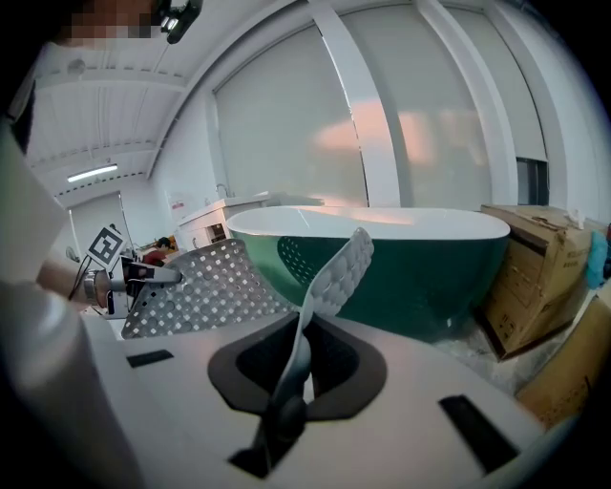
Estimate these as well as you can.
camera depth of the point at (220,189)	1545 mm
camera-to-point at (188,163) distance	1675 mm
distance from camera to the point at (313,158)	1098 mm
